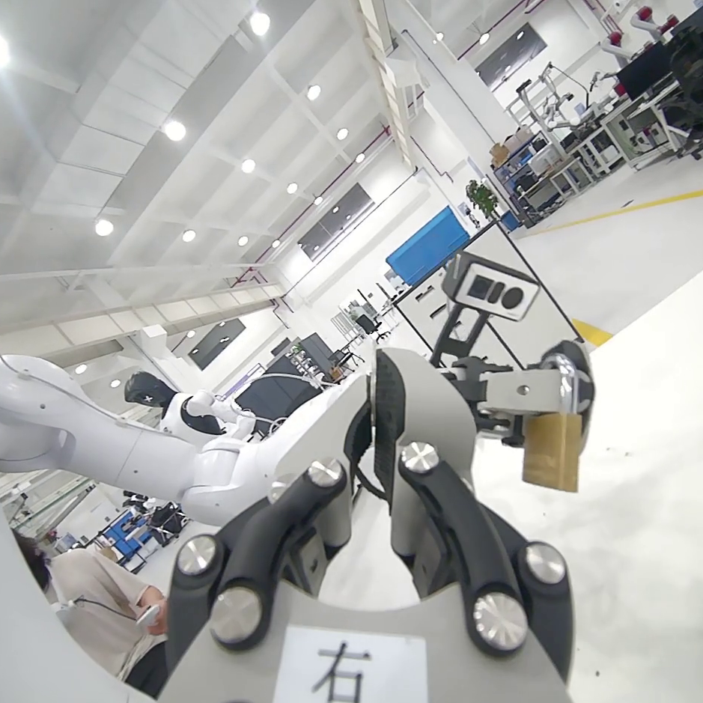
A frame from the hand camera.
<question>Estimate how far from the lens the padlock is. No need to be exact.</question>
<answer>16 cm</answer>
<question>For the padlock, is its width over 5 cm? (yes/no)</question>
<answer>No</answer>
